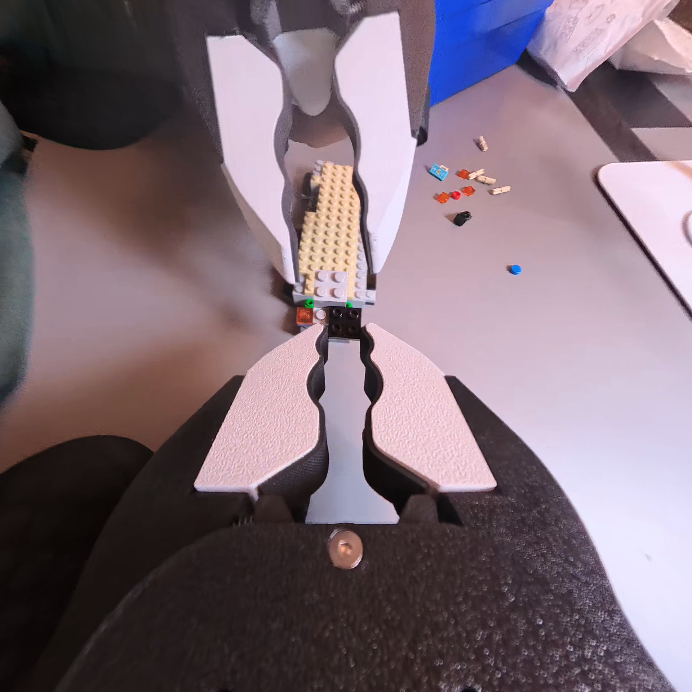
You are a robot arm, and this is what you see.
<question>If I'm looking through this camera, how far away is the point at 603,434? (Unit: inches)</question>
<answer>Roughly 7.2 inches.</answer>
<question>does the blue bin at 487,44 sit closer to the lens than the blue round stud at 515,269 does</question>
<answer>no</answer>
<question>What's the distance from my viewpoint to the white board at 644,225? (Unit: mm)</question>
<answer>Maybe 260 millimeters.</answer>
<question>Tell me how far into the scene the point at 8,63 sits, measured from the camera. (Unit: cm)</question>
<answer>It's roughly 25.0 centimeters from the lens.</answer>
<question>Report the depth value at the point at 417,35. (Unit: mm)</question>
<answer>I'd say 109 millimeters.</answer>
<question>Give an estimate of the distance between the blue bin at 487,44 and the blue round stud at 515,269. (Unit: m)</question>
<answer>Approximately 0.263 meters.</answer>
